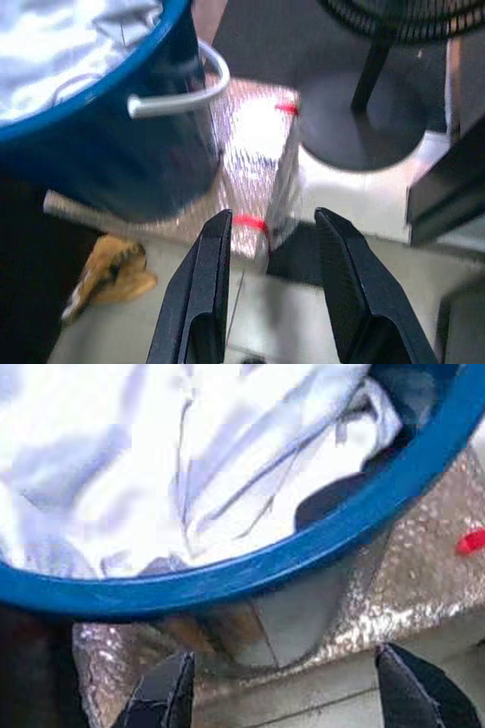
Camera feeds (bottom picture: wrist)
the bucket at pixel [175, 593] to the surface at [329, 431] straight line: 0.176 m
the bucket at pixel [175, 593] z-depth: 0.179 m
the surface at [288, 503] distance from viewpoint: 0.317 m
closer to camera (the surface at [227, 603] vs the surface at [434, 617]): the surface at [227, 603]
